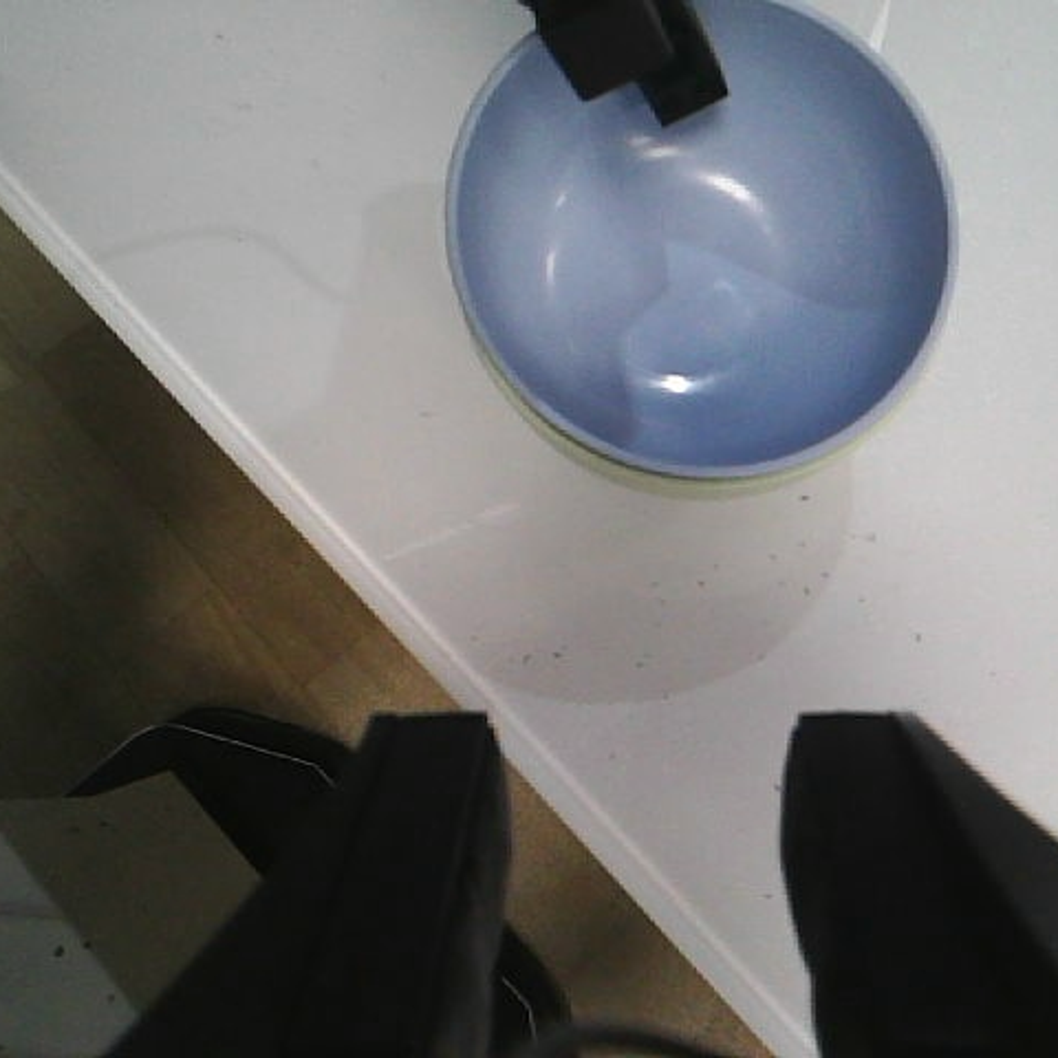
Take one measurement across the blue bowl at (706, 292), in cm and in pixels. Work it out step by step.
Real size ≈ 13.4 cm
Edges: (448, 239), (948, 239)
Apparent size = 948 - 448 = 500 px
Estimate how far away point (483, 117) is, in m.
0.282
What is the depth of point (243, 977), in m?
0.075
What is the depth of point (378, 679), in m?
1.176
